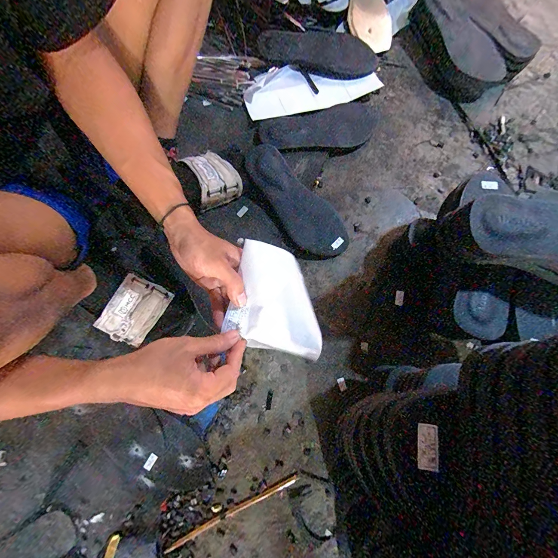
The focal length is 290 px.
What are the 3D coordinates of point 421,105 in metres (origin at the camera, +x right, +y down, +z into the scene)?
(0.305, -0.371, 0.614)

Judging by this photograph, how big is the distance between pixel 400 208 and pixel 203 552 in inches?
27.02

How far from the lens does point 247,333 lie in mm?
340

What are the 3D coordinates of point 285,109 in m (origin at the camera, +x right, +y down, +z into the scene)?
(0.014, -0.352, 0.596)

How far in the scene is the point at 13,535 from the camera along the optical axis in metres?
0.441

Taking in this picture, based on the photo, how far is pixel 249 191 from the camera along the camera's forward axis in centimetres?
55.6

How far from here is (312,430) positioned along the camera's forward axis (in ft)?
1.596

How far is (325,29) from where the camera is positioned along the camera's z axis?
2.086ft

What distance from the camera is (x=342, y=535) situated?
445mm

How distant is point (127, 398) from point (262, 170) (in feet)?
1.456

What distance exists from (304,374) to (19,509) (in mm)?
495

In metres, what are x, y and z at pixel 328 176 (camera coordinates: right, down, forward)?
(0.100, -0.207, 0.580)

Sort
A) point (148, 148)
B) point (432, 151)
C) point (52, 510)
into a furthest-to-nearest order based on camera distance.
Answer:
1. point (432, 151)
2. point (52, 510)
3. point (148, 148)

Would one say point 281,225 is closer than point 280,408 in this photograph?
No

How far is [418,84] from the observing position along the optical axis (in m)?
0.628

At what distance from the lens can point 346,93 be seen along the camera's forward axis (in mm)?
605

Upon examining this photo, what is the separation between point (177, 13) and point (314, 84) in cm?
31.2

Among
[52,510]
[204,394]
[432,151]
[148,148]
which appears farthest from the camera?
[432,151]

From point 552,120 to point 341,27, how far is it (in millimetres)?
491

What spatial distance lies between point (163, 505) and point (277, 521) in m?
0.185

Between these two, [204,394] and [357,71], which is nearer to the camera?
[204,394]

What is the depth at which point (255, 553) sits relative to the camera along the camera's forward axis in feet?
1.483
